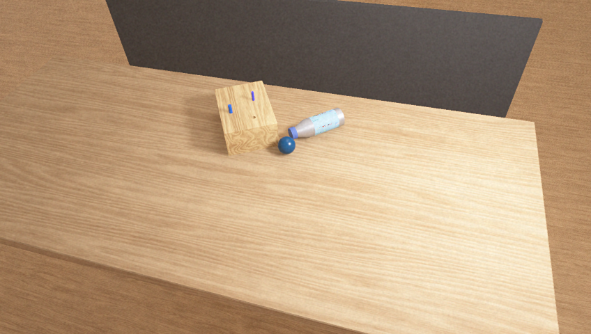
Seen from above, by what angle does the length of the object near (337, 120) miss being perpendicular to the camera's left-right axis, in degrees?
67
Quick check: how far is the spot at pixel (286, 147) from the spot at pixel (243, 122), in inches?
4.7
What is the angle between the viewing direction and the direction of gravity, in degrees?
44
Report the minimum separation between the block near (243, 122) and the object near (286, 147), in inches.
0.3
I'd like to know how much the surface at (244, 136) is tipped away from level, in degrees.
90
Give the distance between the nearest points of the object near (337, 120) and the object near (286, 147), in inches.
0.3
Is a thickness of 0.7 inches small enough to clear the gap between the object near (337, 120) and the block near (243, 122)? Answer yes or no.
Yes
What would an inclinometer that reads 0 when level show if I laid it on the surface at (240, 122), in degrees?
0
